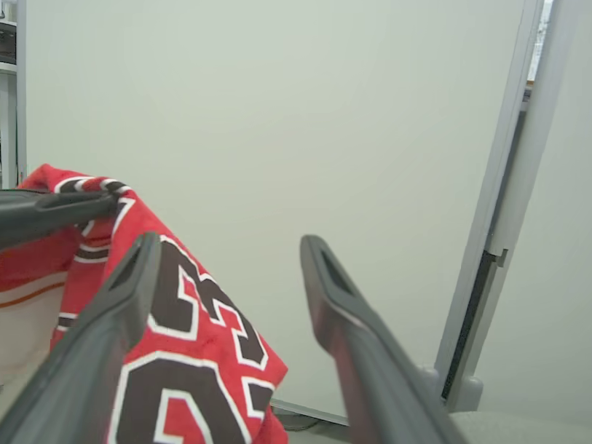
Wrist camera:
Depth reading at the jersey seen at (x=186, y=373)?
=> 11.2 cm.
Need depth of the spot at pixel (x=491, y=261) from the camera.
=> 71.4 cm.
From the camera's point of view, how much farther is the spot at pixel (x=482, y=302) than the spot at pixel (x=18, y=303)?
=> 57.8 cm.
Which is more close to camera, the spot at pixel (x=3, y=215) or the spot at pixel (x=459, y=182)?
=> The spot at pixel (x=3, y=215).
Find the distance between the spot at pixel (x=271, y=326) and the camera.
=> 77.6 cm.
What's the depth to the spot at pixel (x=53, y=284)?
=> 15.6 cm.
